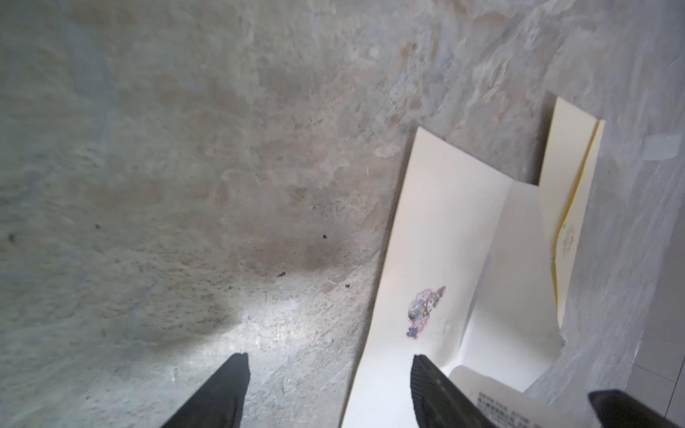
**Question:** What's the approach distance from the fingertips to the small glittery cartoon sticker? Report lengths in millimetres. No need to be exact.
**Answer:** 64 mm

**Question:** Left or right: which way must the jaws travel to line up with the small glittery cartoon sticker?
**Answer:** Right

